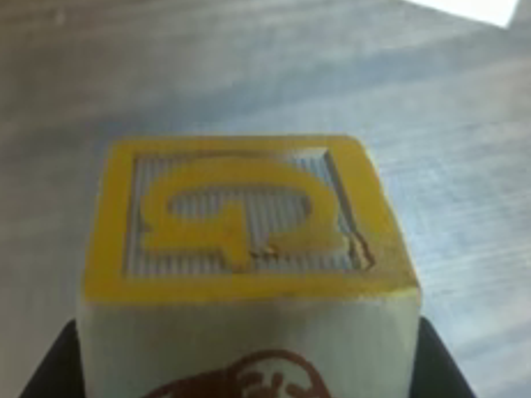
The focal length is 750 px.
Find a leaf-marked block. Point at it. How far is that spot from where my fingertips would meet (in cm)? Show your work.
Where the fingertips would meet: at (227, 360), depth ~ 9.5 cm
Leaf-marked block: at (249, 300), depth ~ 7.3 cm
Ahead = object depth - fingertip depth = 7.3 - 9.5 = -2.2 cm
Right of the fingertips ~ 0.2 cm
Down from the fingertips ~ -1.4 cm
Straight-line distance = sqrt(ahead**2 + right**2 + down**2) = sqrt((-2.2)**2 + 0.2**2 + (-1.4)**2) = 2.6 cm
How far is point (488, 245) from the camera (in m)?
0.23
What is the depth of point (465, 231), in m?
0.23
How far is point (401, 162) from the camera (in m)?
0.22
